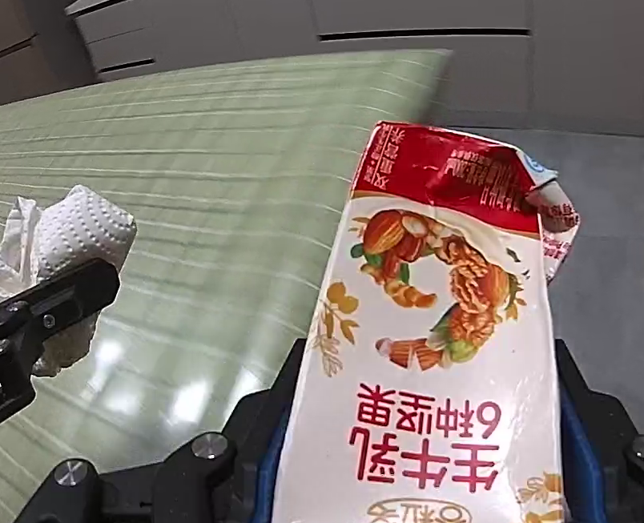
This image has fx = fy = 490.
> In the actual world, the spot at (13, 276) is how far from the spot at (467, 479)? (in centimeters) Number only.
16.8
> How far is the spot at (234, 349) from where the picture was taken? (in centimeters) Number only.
30.2
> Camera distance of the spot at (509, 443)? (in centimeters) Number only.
8.2
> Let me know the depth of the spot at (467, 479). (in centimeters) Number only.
7.9
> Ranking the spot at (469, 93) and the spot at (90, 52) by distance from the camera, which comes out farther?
spot at (90, 52)
